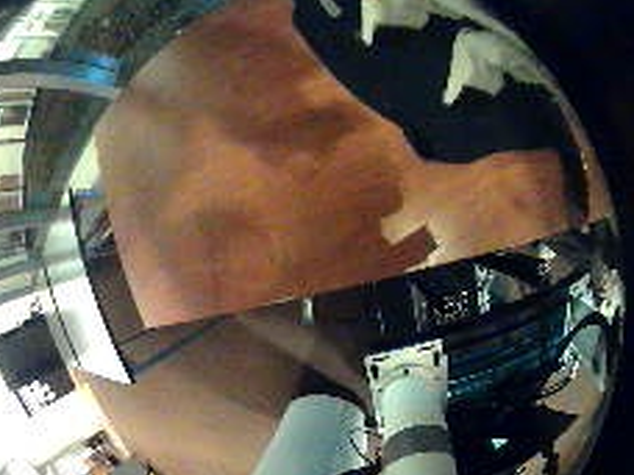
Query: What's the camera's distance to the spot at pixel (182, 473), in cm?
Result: 145.9
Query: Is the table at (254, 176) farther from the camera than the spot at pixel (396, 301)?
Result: no
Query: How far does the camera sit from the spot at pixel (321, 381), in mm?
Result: 1022
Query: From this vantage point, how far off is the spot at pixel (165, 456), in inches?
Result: 59.0
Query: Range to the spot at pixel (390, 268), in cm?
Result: 26.1
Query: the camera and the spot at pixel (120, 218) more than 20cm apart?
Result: yes
